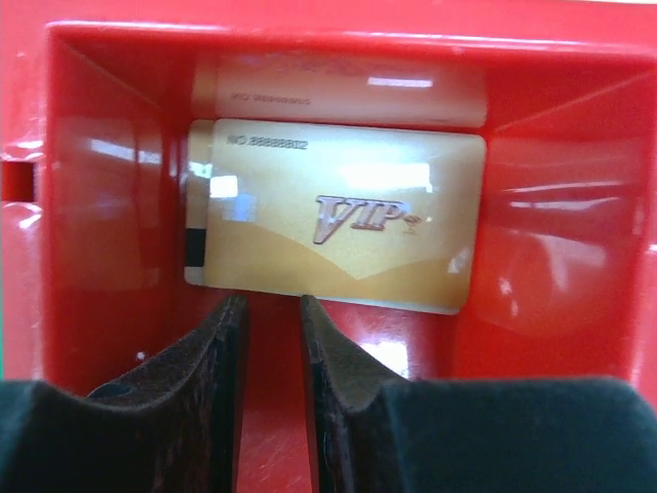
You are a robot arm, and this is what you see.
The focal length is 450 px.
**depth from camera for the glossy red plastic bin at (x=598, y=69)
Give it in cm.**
Roughly 7.4 centimeters.

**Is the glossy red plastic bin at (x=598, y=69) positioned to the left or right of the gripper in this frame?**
It's right for the glossy red plastic bin at (x=598, y=69).

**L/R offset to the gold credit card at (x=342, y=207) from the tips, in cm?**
Probably 2.2 centimeters to the right.

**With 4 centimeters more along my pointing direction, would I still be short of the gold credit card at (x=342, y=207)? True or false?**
false

